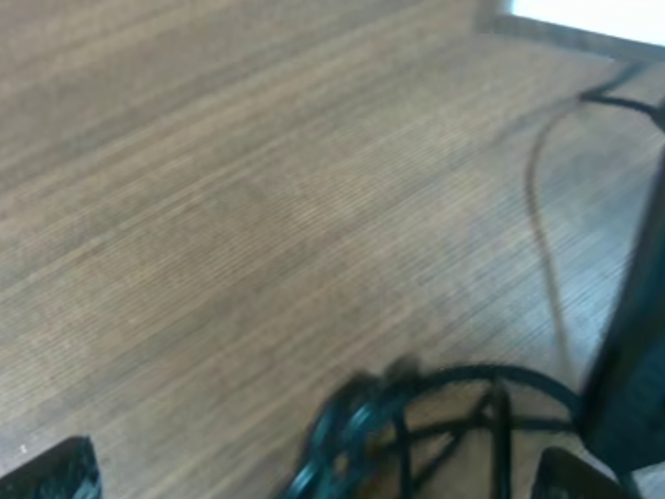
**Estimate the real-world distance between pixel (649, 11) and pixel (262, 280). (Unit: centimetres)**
around 15.5 cm

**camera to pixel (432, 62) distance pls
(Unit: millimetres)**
around 294 mm

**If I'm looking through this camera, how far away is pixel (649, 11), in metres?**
around 0.106 m

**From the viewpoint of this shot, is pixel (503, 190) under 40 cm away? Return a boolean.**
true

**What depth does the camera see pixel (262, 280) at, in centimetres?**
around 22.2 cm

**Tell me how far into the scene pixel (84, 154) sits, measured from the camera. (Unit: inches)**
around 9.8 in

